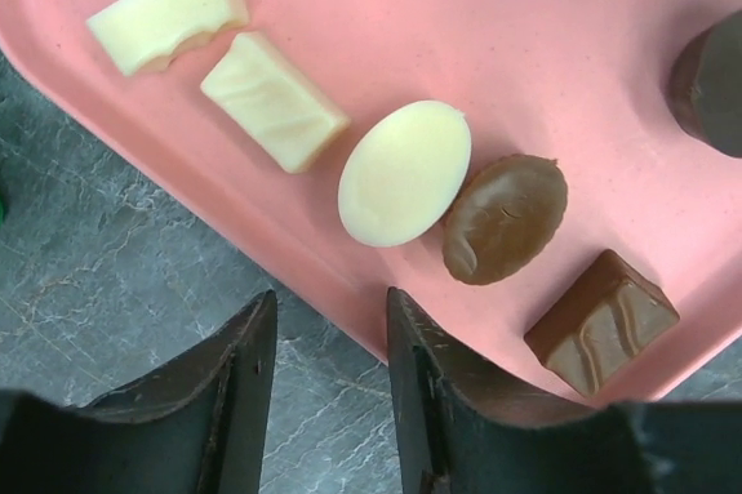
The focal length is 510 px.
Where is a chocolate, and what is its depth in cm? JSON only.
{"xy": [505, 217], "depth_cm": 12.4}
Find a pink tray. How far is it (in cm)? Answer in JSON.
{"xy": [514, 25], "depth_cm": 12.6}
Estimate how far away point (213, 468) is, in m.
0.071
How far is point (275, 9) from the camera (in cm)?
13.3
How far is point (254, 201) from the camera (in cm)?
14.9
